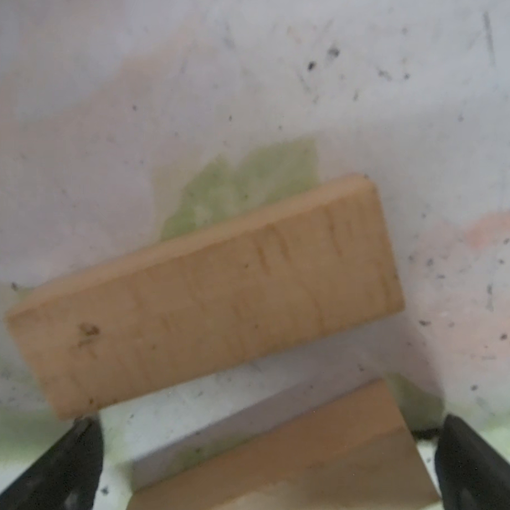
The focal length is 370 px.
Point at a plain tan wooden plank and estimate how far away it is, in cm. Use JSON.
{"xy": [282, 275], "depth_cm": 7.0}
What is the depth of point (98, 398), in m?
0.076
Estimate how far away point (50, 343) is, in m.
0.073
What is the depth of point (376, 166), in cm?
8.0
